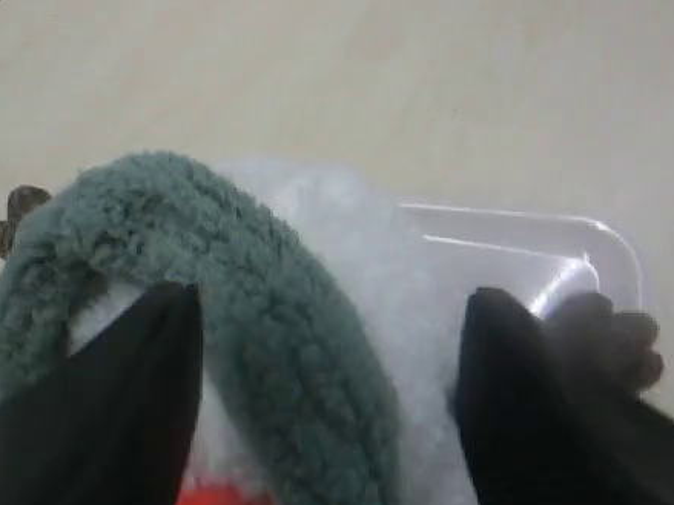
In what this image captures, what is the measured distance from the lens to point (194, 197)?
16.4 cm

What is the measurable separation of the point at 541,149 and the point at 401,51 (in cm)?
10.0

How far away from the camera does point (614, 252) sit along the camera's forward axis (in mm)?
353

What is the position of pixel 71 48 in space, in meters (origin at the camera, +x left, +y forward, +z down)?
(0.167, 0.467, -0.128)

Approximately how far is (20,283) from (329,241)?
71 mm

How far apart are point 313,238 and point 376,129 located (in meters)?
0.232

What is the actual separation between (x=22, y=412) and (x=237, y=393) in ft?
0.282

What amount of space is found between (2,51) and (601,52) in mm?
365

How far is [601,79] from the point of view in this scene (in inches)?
15.51

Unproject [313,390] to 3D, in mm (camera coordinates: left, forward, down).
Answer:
(5, 158, 28)

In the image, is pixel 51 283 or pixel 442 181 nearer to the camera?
pixel 51 283

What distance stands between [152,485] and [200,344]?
3.6 centimetres

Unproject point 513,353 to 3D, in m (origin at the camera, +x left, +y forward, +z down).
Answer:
(-0.022, 0.098, 0.013)

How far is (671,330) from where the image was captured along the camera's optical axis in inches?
13.21

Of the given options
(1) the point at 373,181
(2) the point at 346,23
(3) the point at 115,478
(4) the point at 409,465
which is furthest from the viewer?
(2) the point at 346,23

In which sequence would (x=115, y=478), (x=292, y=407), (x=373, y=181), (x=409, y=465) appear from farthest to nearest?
1. (x=373, y=181)
2. (x=409, y=465)
3. (x=292, y=407)
4. (x=115, y=478)

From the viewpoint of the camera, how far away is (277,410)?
16.0cm

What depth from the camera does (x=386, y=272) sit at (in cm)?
18.7

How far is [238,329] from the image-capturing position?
6.14 inches

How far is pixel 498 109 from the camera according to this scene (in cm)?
39.7

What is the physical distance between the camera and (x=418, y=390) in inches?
7.10

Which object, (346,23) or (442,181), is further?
(346,23)

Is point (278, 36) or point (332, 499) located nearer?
point (332, 499)
